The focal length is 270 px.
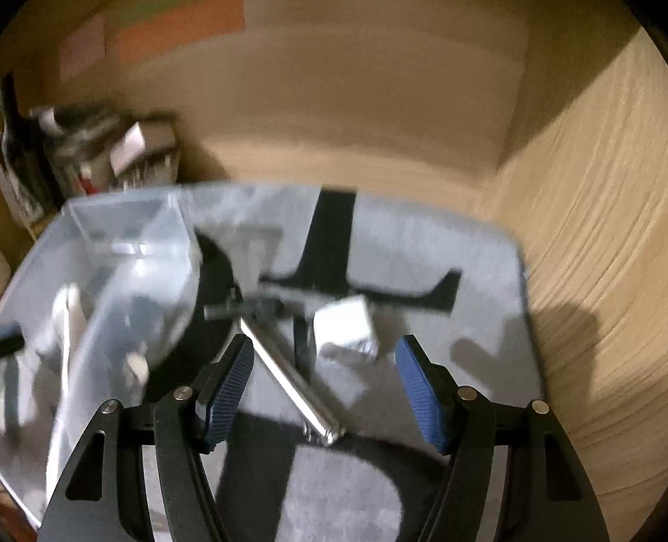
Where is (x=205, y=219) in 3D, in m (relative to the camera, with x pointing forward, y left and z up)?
(0.265, 0.140, 0.056)

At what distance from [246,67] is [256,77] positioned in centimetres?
1.9

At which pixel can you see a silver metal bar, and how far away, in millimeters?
(287, 372), 160 millimeters

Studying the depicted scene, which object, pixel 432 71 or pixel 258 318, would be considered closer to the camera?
pixel 258 318

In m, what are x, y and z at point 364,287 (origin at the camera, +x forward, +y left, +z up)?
(0.220, -0.025, -0.014)

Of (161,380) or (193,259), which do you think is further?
(193,259)

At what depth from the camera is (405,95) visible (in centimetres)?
24.0

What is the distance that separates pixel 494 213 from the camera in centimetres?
28.3

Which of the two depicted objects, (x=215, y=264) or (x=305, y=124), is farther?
(x=305, y=124)

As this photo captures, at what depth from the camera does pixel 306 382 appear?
0.165 metres

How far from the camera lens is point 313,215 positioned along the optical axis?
27.3cm

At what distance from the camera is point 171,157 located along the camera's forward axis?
27.8cm

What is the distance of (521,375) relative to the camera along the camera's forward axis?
6.43 inches

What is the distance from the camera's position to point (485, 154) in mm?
267

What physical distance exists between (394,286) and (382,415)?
0.354ft

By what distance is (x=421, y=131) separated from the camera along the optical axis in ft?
0.876

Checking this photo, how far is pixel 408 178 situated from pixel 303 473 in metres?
0.323

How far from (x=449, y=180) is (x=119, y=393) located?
406mm

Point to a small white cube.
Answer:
(345, 329)
